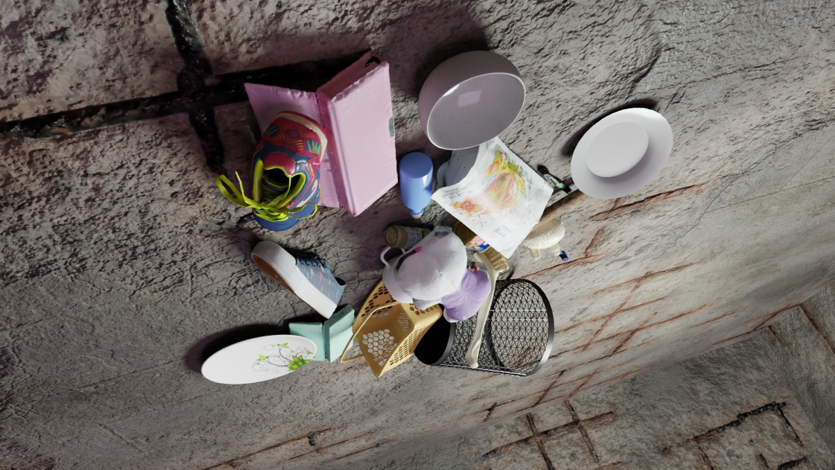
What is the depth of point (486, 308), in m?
1.087
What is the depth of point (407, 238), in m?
1.006
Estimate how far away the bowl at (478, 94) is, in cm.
74.0
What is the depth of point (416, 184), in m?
0.873
